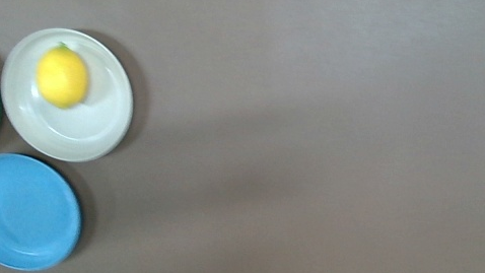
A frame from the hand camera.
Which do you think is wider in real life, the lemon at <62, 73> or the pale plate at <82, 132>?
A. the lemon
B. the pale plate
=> B. the pale plate
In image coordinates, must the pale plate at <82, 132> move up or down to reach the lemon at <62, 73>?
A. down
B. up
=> B. up
